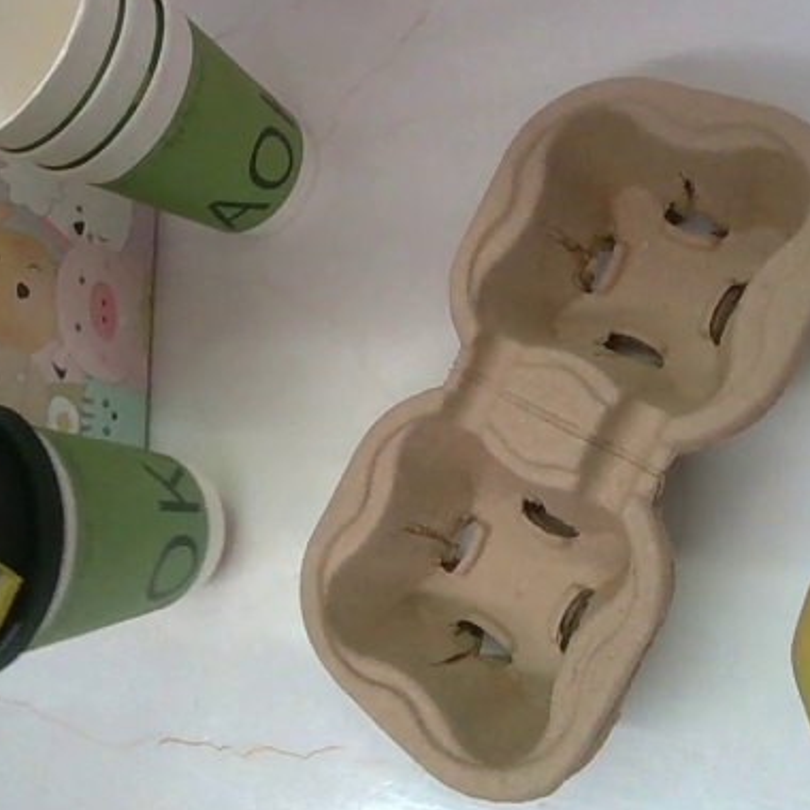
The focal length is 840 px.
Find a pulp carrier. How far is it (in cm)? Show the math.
Pixel: (589, 448)
Opposite edges: (403, 749), (731, 98)
Size in the image = √((731 − 403)² + (749 − 98)²) = 729 px
Physical size ≈ 20.9 cm
Distance from the camera = focal length × physical size / size in the image = 840 × 20.9 / 729 = 24.1 cm
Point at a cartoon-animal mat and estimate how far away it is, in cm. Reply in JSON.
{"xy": [15, 269], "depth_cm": 34.9}
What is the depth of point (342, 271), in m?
0.373
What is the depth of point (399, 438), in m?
0.272
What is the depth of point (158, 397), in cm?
41.6
